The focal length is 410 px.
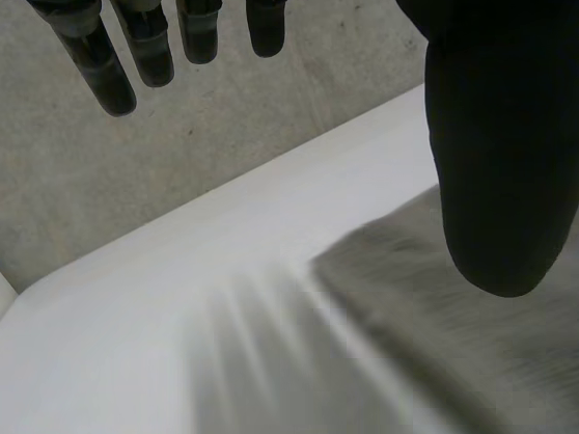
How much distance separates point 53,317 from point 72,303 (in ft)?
0.08

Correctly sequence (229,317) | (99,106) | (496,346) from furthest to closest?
(99,106) > (229,317) > (496,346)

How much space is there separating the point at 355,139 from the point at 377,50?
0.21 metres

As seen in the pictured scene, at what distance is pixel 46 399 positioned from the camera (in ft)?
1.00

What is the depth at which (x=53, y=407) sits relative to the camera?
29.0cm

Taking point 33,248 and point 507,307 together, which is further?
point 33,248

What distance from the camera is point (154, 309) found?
0.36 meters

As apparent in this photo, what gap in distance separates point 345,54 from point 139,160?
0.39 metres

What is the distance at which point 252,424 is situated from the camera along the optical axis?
0.20m

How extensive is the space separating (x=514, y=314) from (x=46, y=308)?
507mm

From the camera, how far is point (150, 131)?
631 mm

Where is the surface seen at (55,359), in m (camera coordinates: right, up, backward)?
(-0.208, -0.127, -0.357)

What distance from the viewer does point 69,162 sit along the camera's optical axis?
607 millimetres

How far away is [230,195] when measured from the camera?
1.979 ft

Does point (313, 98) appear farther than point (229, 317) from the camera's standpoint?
Yes

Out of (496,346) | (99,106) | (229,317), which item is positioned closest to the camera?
(496,346)

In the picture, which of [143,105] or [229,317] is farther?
[143,105]

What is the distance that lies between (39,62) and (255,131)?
0.33m

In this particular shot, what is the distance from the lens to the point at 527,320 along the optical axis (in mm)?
192

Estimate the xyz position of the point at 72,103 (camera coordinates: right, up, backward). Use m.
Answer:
(-0.320, 0.168, -0.587)

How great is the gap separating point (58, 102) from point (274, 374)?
1.794ft

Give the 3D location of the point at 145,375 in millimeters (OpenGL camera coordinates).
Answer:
(-98, -108, -276)

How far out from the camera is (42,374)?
0.34 metres
